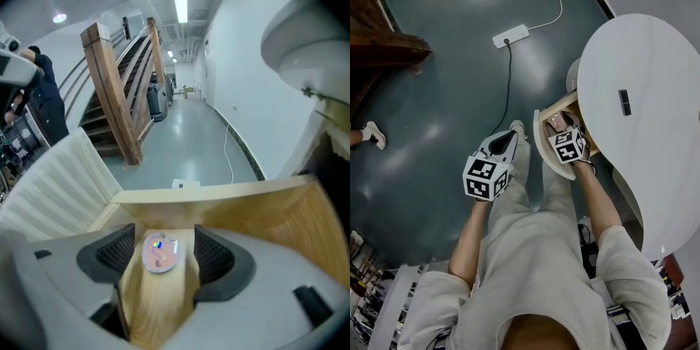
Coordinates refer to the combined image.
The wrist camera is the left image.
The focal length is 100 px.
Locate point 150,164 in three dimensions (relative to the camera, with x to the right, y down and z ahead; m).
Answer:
(-0.278, -0.119, 1.128)

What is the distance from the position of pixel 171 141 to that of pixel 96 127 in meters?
1.308

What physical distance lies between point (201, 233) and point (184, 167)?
0.989 m

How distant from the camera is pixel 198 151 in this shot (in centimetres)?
122.3

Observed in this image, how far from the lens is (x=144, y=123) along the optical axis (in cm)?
153.0

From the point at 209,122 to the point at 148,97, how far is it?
1277 millimetres

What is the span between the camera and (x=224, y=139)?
1376 millimetres

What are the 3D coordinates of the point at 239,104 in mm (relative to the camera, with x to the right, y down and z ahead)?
(880, -948, 1131)

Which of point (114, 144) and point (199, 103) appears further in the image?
point (199, 103)

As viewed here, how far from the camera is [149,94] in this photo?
5.300 feet

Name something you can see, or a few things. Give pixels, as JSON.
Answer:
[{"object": "open drawer", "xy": [271, 213]}, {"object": "small round clear compact", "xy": [160, 253]}]

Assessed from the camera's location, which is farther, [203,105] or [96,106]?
[203,105]

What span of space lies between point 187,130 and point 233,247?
1.779 meters

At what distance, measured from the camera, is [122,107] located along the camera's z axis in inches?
27.52

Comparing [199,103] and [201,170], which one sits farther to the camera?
[199,103]

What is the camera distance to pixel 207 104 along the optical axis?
2.977 m

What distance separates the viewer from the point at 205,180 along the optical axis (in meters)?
0.921

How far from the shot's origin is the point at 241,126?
1175 millimetres
